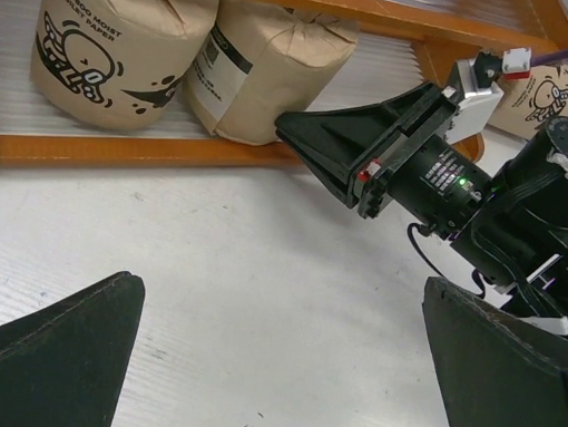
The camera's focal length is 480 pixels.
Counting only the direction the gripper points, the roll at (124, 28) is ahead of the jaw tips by 0.17 m.
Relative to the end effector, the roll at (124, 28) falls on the left.
